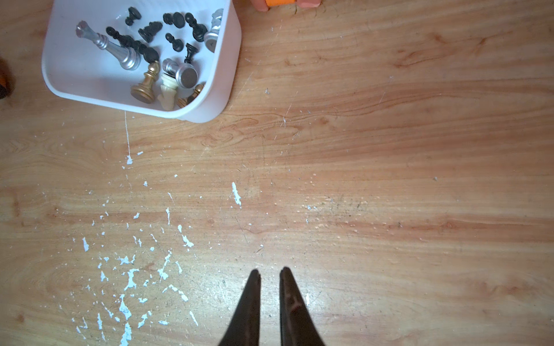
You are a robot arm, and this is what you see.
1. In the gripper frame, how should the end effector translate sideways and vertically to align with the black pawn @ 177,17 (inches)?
The sideways and vertical offset from the gripper's axis to the black pawn @ 177,17 is 5.1 inches to the left and 5.6 inches up.
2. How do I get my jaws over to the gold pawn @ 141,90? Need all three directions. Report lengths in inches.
Using the gripper's own axes, the move from the fingertips to the gold pawn @ 141,90 is 6.9 inches to the left, 2.3 inches up and 8.3 inches forward.
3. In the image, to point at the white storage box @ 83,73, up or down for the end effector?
In this camera frame, the fingers aim at the white storage box once they move up.
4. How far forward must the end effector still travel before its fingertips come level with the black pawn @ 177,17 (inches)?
The along-axis distance from the fingertips to the black pawn @ 177,17 works out to 10.2 inches.
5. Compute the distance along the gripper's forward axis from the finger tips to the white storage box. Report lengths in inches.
The approach-axis offset between the TCP and the white storage box is 9.6 inches.
